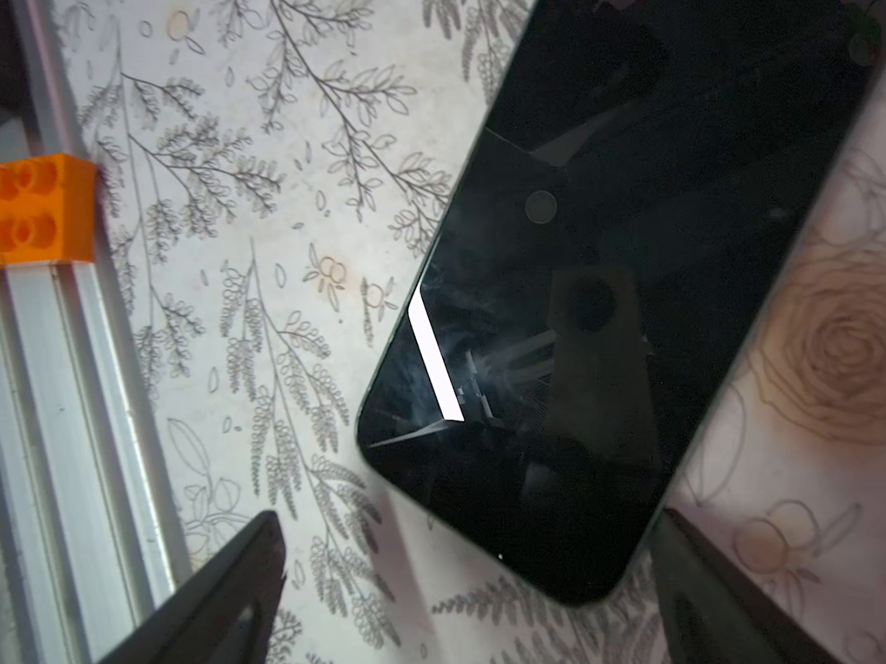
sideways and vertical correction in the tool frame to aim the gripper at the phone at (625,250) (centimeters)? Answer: Move the gripper 3.8 centimeters right and 5.1 centimeters up.
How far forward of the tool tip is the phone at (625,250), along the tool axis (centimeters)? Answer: It's 3.0 centimeters.
